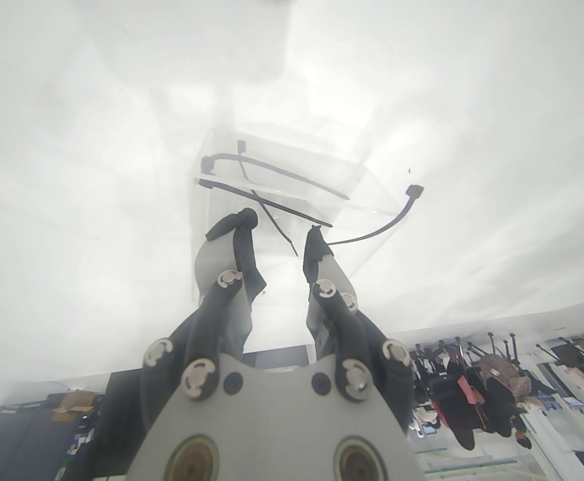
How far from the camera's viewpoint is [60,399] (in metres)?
2.415

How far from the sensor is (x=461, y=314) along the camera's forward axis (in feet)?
1.063

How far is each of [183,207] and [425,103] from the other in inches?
5.67

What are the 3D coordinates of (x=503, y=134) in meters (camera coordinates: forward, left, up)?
(0.115, -0.125, 0.059)

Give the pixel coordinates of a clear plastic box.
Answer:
(378, 191)

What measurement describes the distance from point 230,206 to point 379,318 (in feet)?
0.948

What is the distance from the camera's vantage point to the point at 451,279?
0.779 ft

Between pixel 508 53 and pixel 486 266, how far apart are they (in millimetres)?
215

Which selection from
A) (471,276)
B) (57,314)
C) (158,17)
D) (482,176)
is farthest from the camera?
(471,276)

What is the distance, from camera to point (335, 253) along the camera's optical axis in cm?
17.9

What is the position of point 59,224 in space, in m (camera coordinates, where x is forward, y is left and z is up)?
(0.130, 0.141, 0.009)

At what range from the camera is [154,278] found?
0.180 meters

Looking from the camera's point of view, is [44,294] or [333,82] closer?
[333,82]

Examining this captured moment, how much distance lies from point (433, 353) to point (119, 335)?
4.366 m

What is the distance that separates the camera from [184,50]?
3.09 inches

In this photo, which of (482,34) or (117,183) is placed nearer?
(482,34)

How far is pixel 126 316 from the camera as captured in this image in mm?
226

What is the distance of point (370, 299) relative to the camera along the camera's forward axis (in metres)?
0.256
